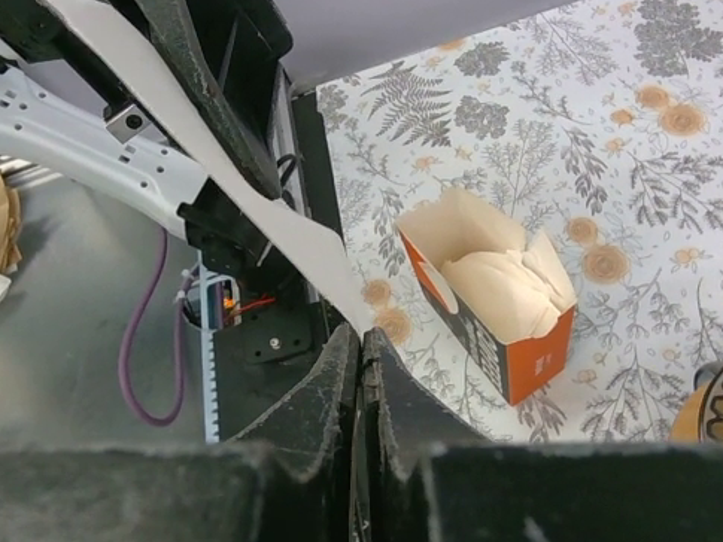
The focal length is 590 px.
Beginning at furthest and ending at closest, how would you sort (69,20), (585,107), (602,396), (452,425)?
(585,107) > (602,396) > (69,20) > (452,425)

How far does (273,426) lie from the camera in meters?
0.086

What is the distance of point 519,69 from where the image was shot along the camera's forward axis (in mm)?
661

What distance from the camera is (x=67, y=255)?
2.316ft

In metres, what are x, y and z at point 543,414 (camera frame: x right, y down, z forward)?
(0.148, 0.117, 0.473)

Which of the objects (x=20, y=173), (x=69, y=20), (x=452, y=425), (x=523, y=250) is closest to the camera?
(x=452, y=425)

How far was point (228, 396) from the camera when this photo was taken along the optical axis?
1.817ft

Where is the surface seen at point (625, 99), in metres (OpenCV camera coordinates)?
(0.275, -0.179, 0.602)

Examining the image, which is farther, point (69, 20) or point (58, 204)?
point (58, 204)

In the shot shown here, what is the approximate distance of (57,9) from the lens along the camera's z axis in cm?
16.1

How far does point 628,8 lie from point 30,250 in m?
0.774

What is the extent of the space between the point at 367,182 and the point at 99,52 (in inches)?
19.23

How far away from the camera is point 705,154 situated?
0.546 meters

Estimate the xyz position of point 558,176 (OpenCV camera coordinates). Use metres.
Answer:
(0.196, -0.094, 0.579)

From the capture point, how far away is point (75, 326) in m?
0.648

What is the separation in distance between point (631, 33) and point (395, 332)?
43.1 centimetres

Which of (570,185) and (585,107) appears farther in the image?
(585,107)

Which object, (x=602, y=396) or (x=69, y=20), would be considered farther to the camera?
(x=602, y=396)

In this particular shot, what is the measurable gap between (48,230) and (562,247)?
2.022ft

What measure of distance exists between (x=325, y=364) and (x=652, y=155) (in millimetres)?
547

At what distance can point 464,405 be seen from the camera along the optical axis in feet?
1.622

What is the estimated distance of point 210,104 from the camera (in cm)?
16.0

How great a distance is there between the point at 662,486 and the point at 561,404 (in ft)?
1.555
